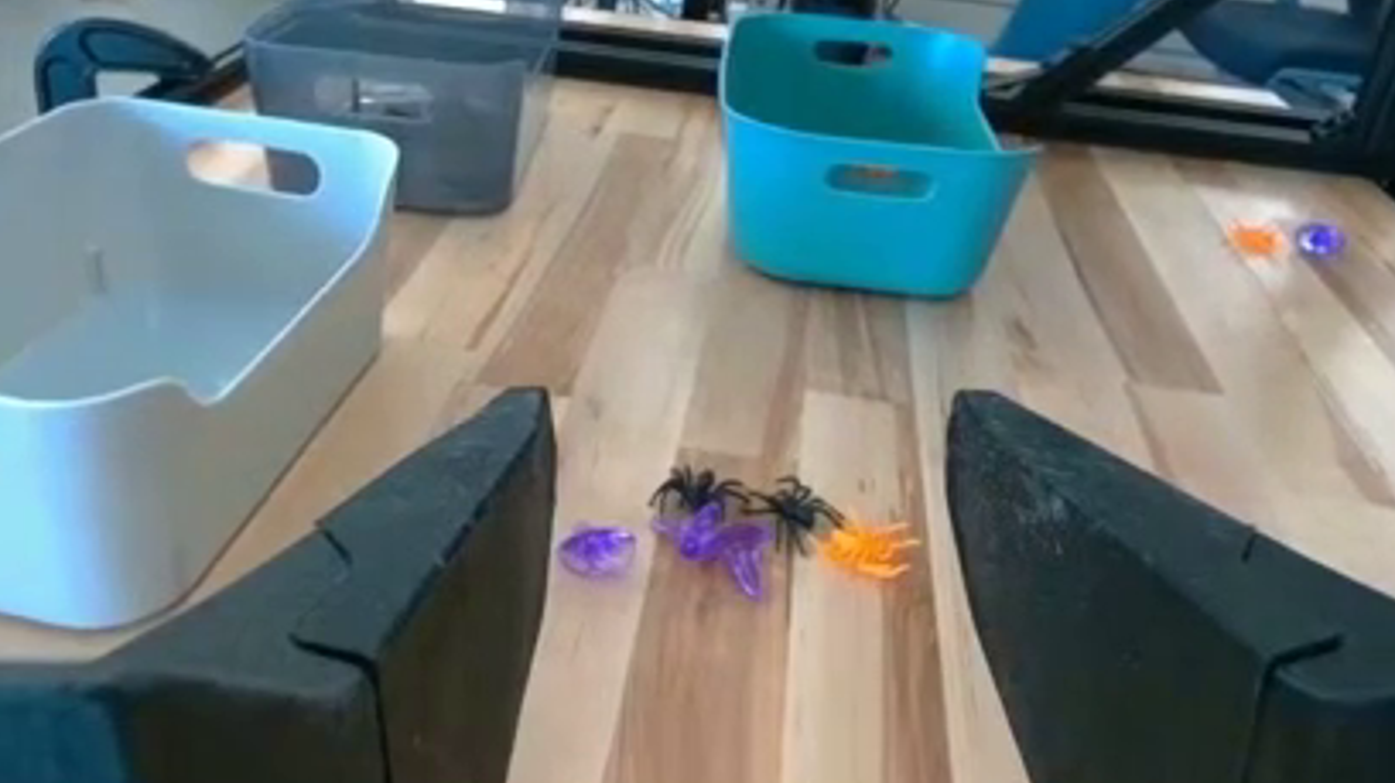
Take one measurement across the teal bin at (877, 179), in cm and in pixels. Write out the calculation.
Actual size ≈ 12.9 cm
Edges: (730, 137), (1028, 176)
Apparent size = √((1028 - 730)² + (176 - 137)²) = 301 px
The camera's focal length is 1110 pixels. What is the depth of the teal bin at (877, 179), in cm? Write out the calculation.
Distance = focal length · actual size / apparent size = 1110 · 12.9 / 301 = 47.6 cm
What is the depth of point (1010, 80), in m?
0.742
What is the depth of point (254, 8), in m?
3.904
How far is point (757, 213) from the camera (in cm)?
50.3
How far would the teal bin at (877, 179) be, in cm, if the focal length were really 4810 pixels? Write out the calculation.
Distance = focal length · actual size / apparent size = 4810 · 12.9 / 301 = 206.1 cm
